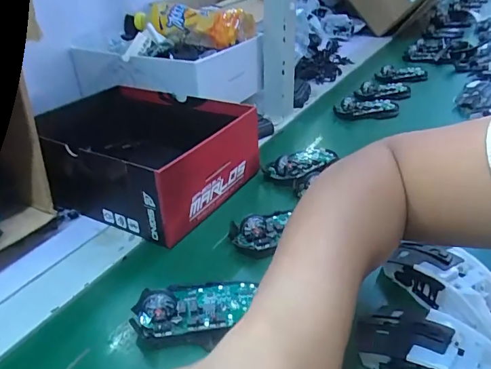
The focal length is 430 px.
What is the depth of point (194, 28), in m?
0.666
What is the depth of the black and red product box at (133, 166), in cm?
53.8
